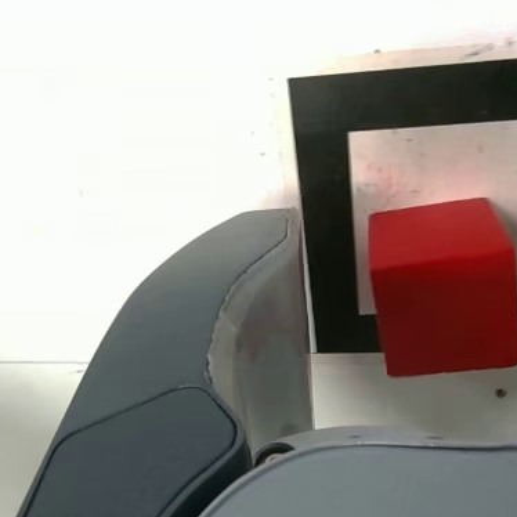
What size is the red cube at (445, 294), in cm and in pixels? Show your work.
Physical span ≈ 5.3 cm
Endpoints: (437, 205), (452, 370)
Apparent span = √((452 - 437)² + (370 - 205)²) = 166 px
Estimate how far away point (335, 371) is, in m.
0.221
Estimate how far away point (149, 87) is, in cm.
17.6
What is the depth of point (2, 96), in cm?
18.3
